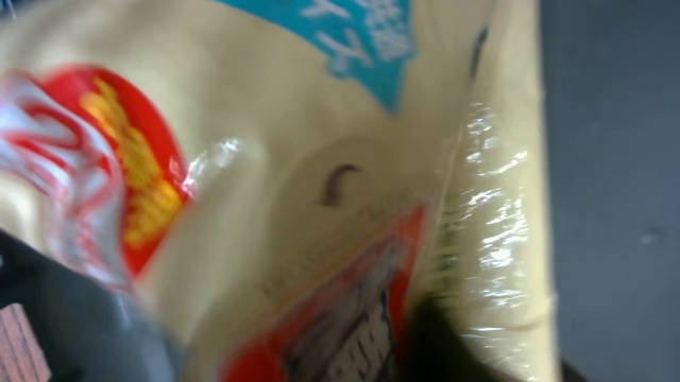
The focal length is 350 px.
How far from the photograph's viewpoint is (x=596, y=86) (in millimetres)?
124

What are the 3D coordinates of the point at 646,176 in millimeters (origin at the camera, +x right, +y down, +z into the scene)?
(118, -6, 132)

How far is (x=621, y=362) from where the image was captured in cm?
15.1

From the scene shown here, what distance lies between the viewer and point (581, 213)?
13.6cm

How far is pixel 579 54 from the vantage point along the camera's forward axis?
121mm

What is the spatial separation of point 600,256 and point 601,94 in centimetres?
6.5

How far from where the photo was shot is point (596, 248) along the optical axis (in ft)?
0.46

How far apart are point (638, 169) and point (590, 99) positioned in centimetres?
3.5

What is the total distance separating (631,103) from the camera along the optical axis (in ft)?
0.41

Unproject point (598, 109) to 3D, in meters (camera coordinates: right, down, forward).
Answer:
(0.095, -0.030, 0.126)

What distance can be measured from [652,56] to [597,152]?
0.04m

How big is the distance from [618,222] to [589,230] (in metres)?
0.01

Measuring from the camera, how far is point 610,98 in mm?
124

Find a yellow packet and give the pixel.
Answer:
[318,212]

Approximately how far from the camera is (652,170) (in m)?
0.13
